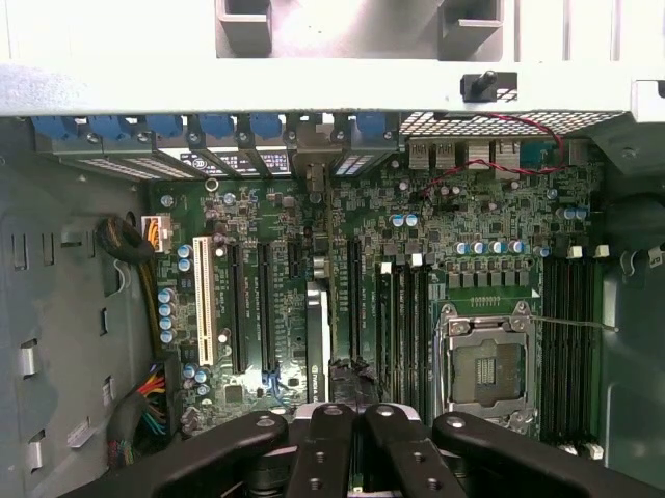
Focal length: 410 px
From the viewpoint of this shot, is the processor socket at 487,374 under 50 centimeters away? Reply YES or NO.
YES
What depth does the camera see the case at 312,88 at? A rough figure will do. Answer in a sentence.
Measured from the camera, the case at 312,88 is 13 centimeters away.
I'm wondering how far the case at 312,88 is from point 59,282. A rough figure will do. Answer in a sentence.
The case at 312,88 lies at a distance from point 59,282 of about 14 centimeters.
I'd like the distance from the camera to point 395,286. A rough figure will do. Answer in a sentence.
In camera coordinates, point 395,286 has a depth of 29 centimeters.
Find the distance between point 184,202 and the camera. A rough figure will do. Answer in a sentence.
The range from the camera to point 184,202 is 28 centimeters.
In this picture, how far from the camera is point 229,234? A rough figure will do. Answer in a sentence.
The z-distance from the camera to point 229,234 is 28 centimeters.
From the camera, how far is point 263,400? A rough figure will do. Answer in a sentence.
Point 263,400 appears at a camera distance of 29 centimeters.
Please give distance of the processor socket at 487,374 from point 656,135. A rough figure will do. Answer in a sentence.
The straight-line distance between the processor socket at 487,374 and point 656,135 is 18 centimeters.
